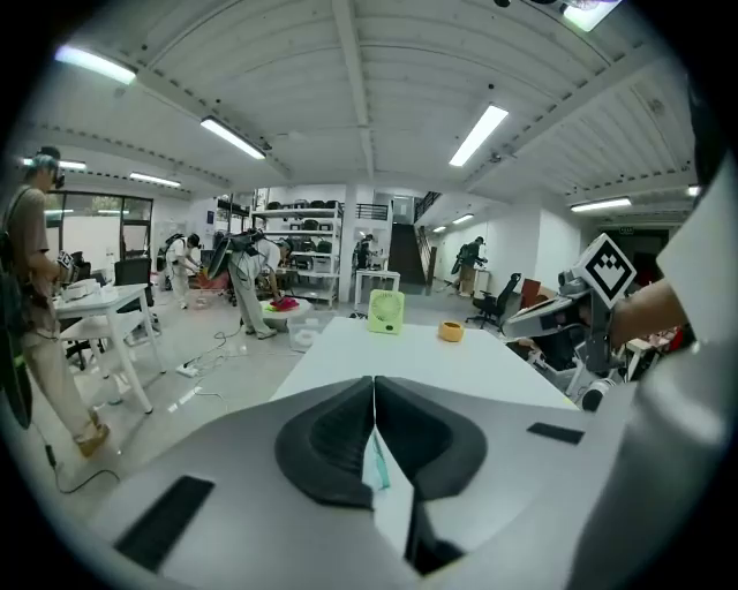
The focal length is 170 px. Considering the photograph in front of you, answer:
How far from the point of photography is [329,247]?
3157 mm

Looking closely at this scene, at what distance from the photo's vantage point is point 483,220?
4.30m

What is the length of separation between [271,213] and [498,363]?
4.12m

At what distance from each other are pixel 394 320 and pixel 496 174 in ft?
11.96

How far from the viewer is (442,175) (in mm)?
2982

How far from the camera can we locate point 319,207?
313.5 centimetres

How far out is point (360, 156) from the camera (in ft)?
8.59

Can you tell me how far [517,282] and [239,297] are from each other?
13.582 feet

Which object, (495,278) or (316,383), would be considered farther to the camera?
(495,278)

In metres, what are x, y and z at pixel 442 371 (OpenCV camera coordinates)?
(0.194, 0.208, 0.426)

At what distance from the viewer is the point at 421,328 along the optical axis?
2.302 feet

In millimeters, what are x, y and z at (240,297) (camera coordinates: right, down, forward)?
(-1532, 39, 1781)

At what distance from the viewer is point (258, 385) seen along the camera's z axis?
1.18 m

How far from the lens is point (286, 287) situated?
3302 millimetres

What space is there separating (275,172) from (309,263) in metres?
2.16

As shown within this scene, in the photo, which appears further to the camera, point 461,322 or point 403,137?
point 461,322

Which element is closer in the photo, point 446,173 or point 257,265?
point 257,265
